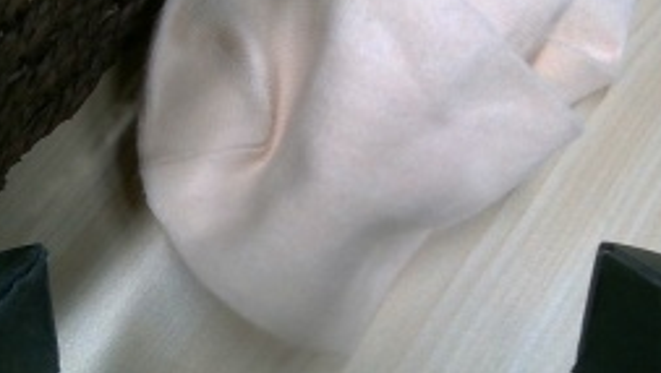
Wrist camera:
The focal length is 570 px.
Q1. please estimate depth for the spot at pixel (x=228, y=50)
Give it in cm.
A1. around 12.9 cm

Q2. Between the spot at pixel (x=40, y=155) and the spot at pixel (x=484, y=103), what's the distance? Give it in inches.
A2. around 4.2 in

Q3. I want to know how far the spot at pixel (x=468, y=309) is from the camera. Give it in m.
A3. around 0.155 m

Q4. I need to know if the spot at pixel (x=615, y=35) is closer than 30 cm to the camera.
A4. yep

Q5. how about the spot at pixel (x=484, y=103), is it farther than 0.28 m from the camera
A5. nope

